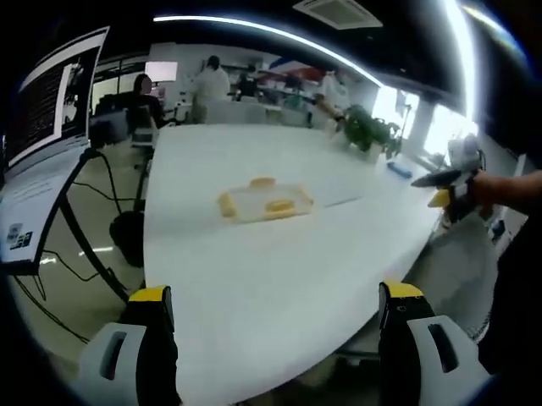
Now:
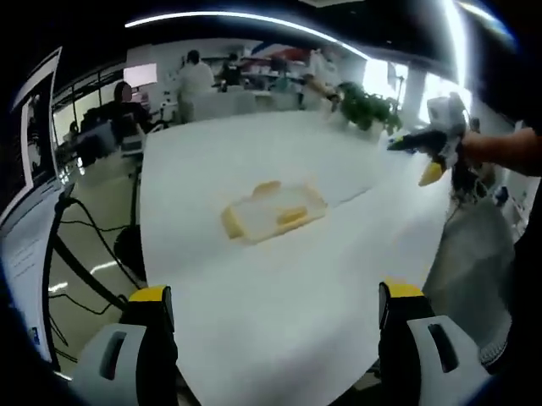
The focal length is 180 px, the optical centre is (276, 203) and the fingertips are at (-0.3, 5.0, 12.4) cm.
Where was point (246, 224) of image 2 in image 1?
[239, 208]
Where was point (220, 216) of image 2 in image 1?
[218, 199]
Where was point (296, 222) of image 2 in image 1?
[284, 213]
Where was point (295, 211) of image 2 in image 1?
[283, 201]
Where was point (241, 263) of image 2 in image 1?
[229, 236]
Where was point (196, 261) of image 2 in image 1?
[191, 231]
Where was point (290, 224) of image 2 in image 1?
[277, 213]
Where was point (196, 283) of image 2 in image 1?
[187, 250]
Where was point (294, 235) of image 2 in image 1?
[281, 224]
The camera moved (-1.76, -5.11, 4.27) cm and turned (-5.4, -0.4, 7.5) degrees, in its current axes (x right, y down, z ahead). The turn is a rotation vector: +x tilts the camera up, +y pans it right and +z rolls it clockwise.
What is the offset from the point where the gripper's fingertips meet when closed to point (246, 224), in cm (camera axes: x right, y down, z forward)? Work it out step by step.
Match in image 1: (239, 208)
Lens distortion: small
Without the rotation = (239, 208) rotated by (5.4, 0.4, -7.5) degrees = (240, 196)
Shift in y = 196 - 224 = -28 px
Pixels from centre = 196 - 203 = -7 px
Depth = (focal length * move down - pixels from centre * move ahead) / shift = (180 * (-5.11) - (-7) * 4.27) / (-28) = (-919.8 - (-29.89)) / (-28) = -889.91 / (-28) = 31.8 cm
Right of the camera = (x - centre x) * depth / focal length = (246 - 276) * 31.8 / 180 = -5.3 cm
Down from the camera = (y - centre y) * depth / focal length = (224 - 203) * 31.8 / 180 = 3.7 cm
Offset = (right, down, depth) - fingertips = (-5.3, 3.7, 31.8) - (-0.3, 5.0, 12.4) = (-5.0, -1.3, 19.4) cm
If I closed now, would that point be between the fingertips? no
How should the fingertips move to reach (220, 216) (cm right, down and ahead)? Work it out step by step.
Match in image 1: (218, 199)
Lens distortion: small
Without the rotation = (218, 199) rotated by (5.4, 0.4, -7.5) degrees = (218, 190)
Shift in y = 190 - 216 = -26 px
Pixels from centre = 190 - 203 = -13 px
Depth = (focal length * move down - pixels from centre * move ahead) / shift = (180 * (-5.11) - (-13) * 4.27) / (-26) = (-919.8 - (-55.51)) / (-26) = -864.29 / (-26) = 33.2 cm
Right of the camera ~ -10.6 cm
Down from the camera ~ 2.4 cm
Offset = (right, down, depth) - fingertips = (-10.6, 2.4, 33.2) - (-0.3, 5.0, 12.4) = (-10.3, -2.6, 20.8) cm
If I closed now, would that point be between the fingertips? no
